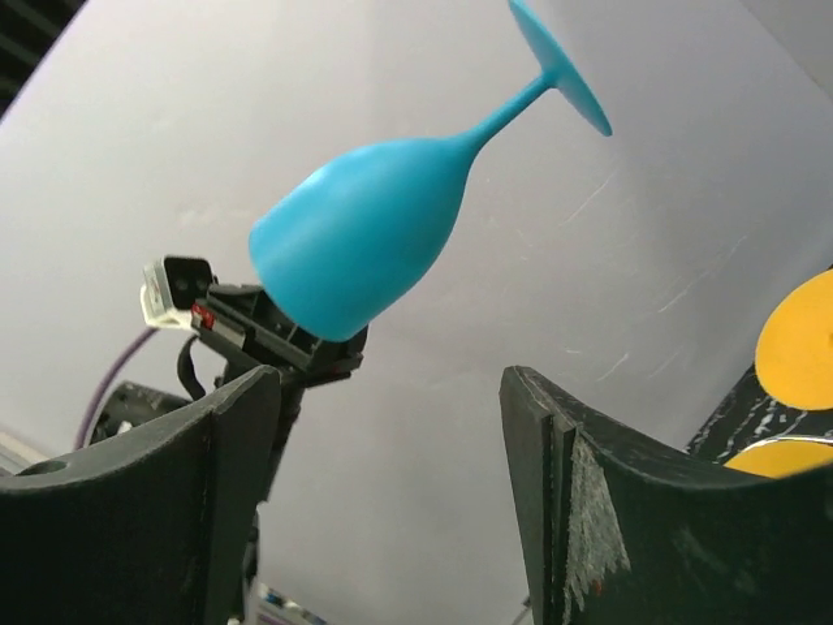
forward TCP travel left to the yellow disc at <794, 354> ... 5.8 cm.
the yellow disc at <794, 354> horizontal side vs hand ... Right.
